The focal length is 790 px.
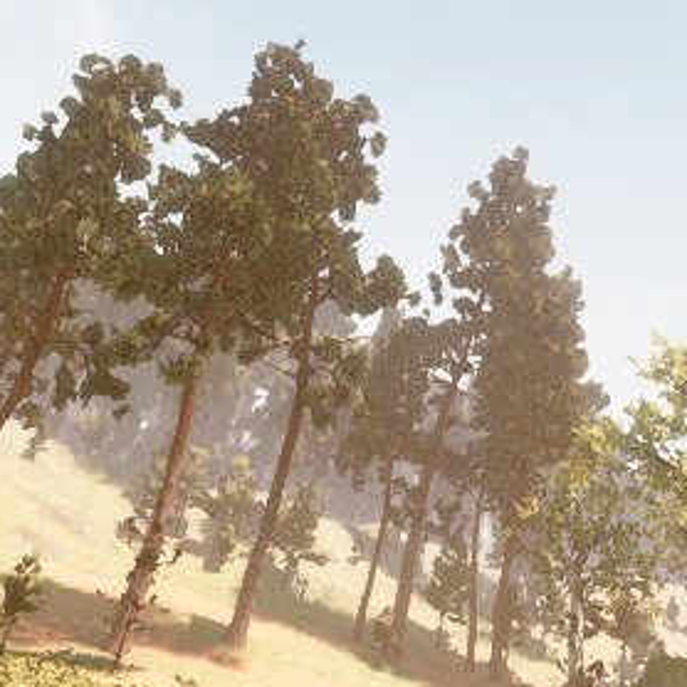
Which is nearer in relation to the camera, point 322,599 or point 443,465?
point 443,465

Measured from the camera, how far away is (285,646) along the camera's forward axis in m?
54.0

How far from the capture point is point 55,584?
187 feet

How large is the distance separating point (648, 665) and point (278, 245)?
3234 cm

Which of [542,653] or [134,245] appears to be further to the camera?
[542,653]

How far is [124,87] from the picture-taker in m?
48.0

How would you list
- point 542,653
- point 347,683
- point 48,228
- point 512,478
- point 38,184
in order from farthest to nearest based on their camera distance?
point 542,653 → point 512,478 → point 347,683 → point 38,184 → point 48,228

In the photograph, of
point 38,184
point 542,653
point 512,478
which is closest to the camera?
point 38,184

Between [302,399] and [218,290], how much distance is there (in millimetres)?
9877

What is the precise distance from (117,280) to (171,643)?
20.7 m

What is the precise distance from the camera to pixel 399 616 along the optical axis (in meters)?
62.9

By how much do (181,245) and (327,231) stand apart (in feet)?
29.2

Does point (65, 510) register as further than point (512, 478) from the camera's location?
Yes

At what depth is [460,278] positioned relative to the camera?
6821 centimetres

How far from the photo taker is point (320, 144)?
5483 centimetres

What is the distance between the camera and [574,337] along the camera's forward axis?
6326 cm

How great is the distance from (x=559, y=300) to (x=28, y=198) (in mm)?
41621

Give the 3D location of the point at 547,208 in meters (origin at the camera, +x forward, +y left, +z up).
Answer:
(69.72, -18.82, 12.57)

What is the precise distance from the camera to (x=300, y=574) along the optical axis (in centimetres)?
7852

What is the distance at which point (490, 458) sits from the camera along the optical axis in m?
69.0

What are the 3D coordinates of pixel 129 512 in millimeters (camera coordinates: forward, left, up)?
(86169, 20576, -15634)

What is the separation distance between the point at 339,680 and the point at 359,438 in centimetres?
1826

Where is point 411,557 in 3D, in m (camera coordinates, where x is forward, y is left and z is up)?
(64.08, -5.63, -15.50)
